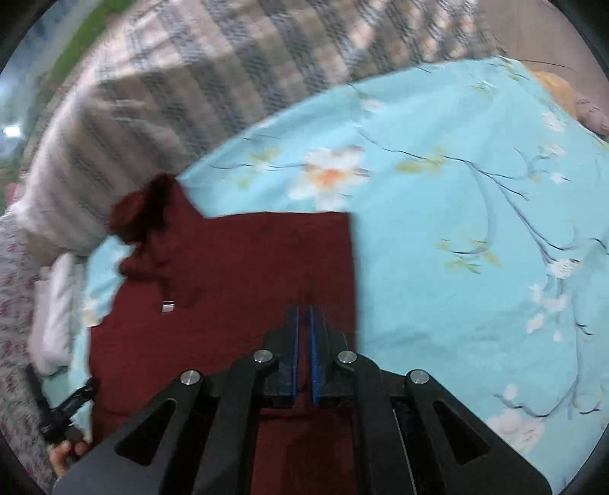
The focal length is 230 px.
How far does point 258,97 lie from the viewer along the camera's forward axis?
33.2 centimetres

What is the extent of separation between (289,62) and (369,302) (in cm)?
38.9

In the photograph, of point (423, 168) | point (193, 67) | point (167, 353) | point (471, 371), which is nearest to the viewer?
point (471, 371)

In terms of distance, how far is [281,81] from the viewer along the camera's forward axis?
32.1cm

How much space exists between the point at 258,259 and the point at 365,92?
0.313 metres

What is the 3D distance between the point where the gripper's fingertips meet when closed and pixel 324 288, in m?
0.053

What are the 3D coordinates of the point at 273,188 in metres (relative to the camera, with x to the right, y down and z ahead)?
(-0.038, -0.080, 0.294)

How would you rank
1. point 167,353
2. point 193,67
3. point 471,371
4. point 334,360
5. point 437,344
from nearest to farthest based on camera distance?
point 334,360, point 471,371, point 437,344, point 167,353, point 193,67

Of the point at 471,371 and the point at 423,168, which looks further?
the point at 423,168

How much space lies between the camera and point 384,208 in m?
0.207

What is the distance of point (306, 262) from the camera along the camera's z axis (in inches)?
7.84

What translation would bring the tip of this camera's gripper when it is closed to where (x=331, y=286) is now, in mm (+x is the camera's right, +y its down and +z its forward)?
(22, -9, 49)

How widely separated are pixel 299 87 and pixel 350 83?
0.088 metres

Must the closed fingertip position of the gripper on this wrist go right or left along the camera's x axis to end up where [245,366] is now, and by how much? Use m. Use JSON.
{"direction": "left", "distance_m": 0.020}

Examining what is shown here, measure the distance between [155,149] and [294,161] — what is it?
0.268m

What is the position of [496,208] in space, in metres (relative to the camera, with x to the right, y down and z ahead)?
(0.169, -0.037, 0.149)

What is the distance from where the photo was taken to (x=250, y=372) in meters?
0.066

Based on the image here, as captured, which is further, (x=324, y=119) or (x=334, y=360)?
(x=324, y=119)

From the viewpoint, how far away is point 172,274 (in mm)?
280

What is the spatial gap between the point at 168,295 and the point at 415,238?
0.298 meters

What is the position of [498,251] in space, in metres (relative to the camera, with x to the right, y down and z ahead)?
(0.148, 0.001, 0.131)

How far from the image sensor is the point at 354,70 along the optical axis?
0.315 metres

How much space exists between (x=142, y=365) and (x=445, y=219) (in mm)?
317

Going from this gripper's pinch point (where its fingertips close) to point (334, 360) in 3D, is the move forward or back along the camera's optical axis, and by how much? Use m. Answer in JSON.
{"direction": "back", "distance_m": 0.055}

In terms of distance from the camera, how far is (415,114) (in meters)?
0.258

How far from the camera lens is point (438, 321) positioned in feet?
0.428

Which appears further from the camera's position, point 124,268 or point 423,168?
point 124,268
